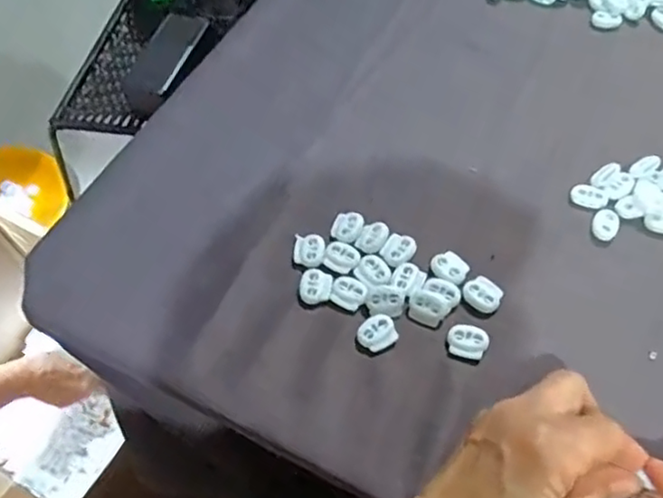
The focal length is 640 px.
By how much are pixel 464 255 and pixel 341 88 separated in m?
0.17

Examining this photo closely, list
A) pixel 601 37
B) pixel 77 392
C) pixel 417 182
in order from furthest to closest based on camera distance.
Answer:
1. pixel 77 392
2. pixel 601 37
3. pixel 417 182

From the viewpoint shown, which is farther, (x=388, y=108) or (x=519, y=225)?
(x=388, y=108)

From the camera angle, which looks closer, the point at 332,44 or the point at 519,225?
the point at 519,225

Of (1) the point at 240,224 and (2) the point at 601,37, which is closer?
(1) the point at 240,224

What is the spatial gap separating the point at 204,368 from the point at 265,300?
53 millimetres

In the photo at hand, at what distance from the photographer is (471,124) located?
452mm

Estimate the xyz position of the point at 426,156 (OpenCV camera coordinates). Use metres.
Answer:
(0.065, -0.064, 0.438)

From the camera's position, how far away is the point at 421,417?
0.34 metres

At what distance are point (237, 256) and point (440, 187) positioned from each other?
0.462 ft

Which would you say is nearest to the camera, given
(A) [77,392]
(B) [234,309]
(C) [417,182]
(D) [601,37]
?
(B) [234,309]

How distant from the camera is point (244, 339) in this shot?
370mm

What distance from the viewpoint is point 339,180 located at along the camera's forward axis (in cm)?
42.6

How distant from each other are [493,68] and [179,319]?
29.7cm

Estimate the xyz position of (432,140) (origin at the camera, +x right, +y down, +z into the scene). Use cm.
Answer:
(7.1, -7.6, 44.8)

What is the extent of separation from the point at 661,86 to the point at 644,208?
0.391 ft

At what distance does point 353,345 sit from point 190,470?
0.31 m

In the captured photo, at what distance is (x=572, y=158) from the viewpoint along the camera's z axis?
1.396ft

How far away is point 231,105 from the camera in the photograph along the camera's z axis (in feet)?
1.49

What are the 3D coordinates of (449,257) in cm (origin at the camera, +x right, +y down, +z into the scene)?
(7.1, 0.5, 38.5)

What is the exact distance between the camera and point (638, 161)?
16.17 inches

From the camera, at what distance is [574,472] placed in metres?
0.26

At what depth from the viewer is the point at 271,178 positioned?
431mm
